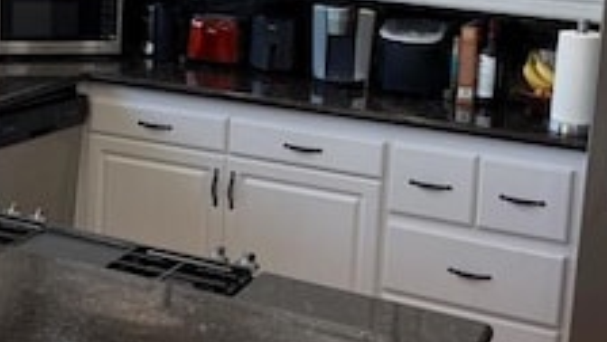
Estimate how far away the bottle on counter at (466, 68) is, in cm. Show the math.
Edge pixels: (471, 23), (463, 113)
Actual size ≈ 29.5 cm
Size in the image = √((471 - 463)² + (113 - 23)²) = 90 px
Focal length ≈ 1200 px
Depth = focal length · actual size / size in the image = 1200 · 29.5 / 90 = 393.3 cm
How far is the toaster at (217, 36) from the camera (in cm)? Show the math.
Edge pixels: (187, 39), (241, 39)
Actual size ≈ 19.6 cm
Size in the image = 241 - 187 = 54 px
Depth = focal length · actual size / size in the image = 1200 · 19.6 / 54 = 435.6 cm
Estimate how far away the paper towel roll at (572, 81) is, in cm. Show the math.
Edge pixels: (579, 28), (569, 134)
Actual size ≈ 31.1 cm
Size in the image = √((579 - 569)² + (134 - 28)²) = 106 px
Depth = focal length · actual size / size in the image = 1200 · 31.1 / 106 = 352.1 cm
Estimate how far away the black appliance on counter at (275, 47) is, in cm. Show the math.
Edge pixels: (272, 15), (272, 74)
Actual size ≈ 20.8 cm
Size in the image = 74 - 15 = 59 px
Depth = focal length · actual size / size in the image = 1200 · 20.8 / 59 = 423.1 cm
